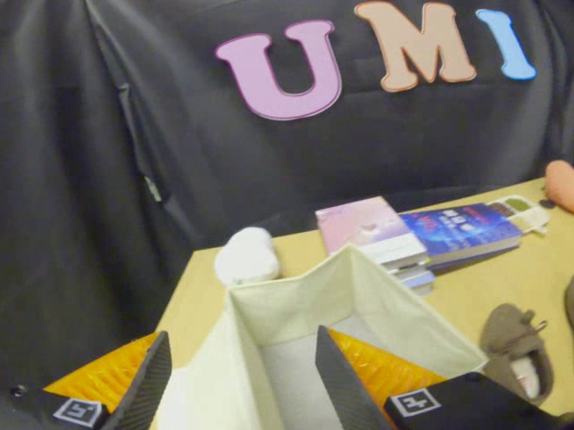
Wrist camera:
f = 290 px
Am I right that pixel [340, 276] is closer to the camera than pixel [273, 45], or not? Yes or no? yes
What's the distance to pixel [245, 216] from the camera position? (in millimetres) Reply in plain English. 934 mm, roughly.
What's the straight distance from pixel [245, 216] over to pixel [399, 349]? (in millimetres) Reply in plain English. Around 690 mm, point to point.
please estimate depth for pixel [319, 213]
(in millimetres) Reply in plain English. Estimated at 673 mm.
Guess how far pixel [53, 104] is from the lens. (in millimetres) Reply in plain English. Depth: 496 mm.
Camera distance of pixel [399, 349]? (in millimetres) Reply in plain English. The camera is 343 mm from pixel [399, 349].
